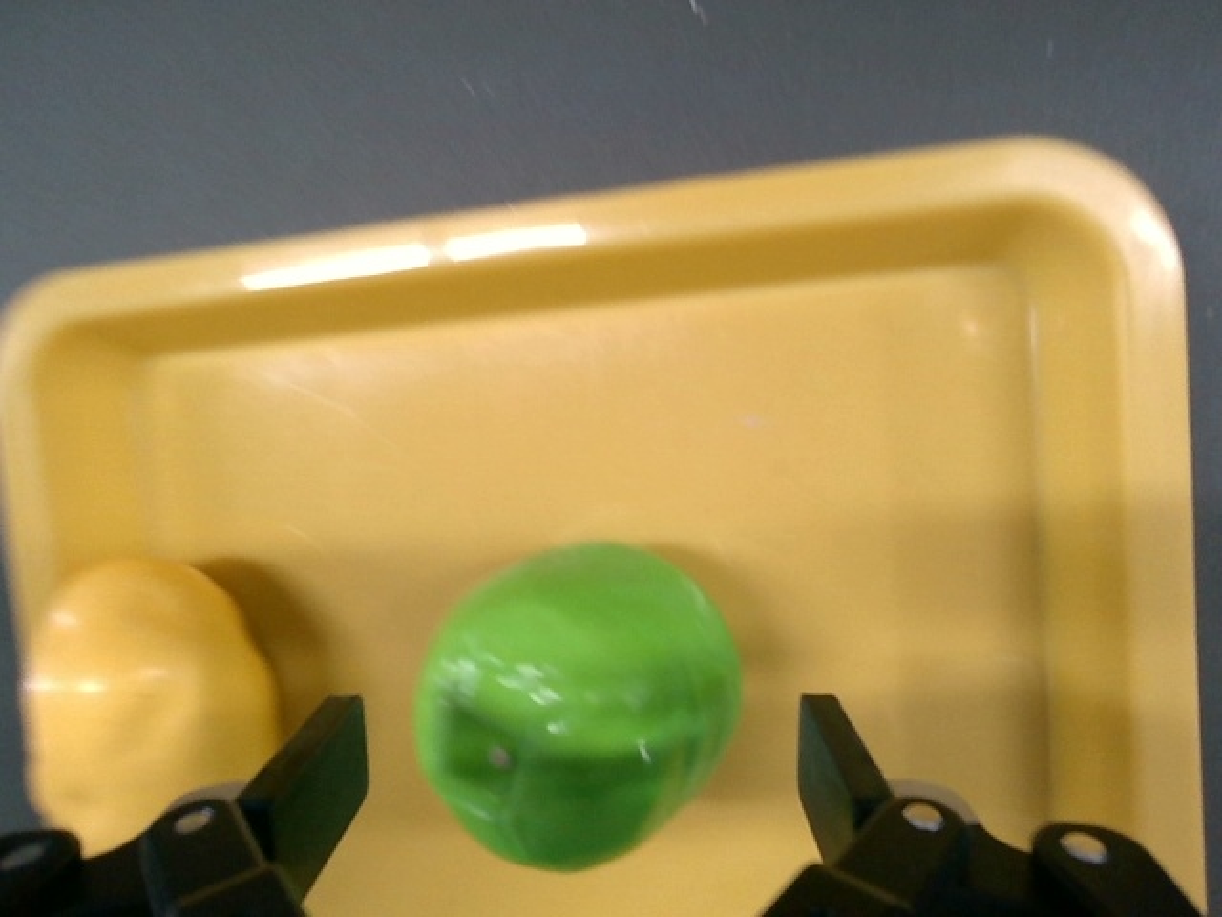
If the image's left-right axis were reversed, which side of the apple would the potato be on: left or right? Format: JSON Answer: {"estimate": "right"}
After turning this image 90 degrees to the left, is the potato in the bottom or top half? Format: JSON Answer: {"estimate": "bottom"}
